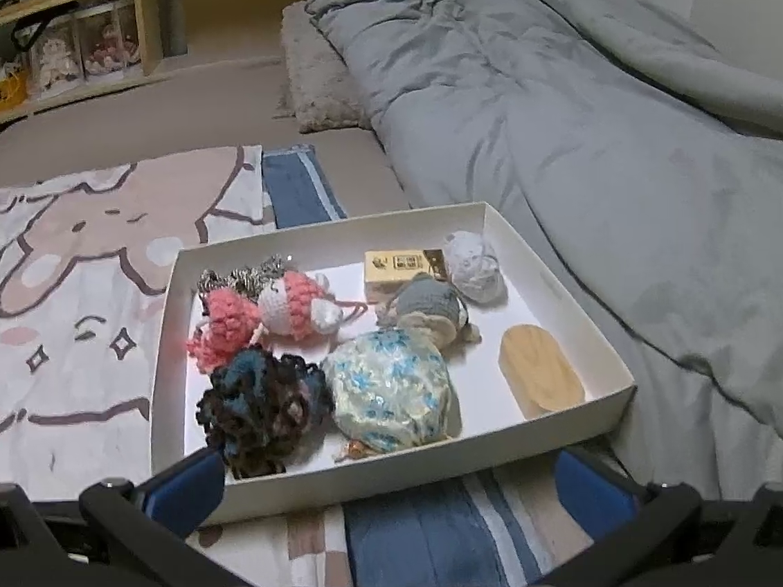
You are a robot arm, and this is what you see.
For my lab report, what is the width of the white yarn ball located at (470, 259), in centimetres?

5

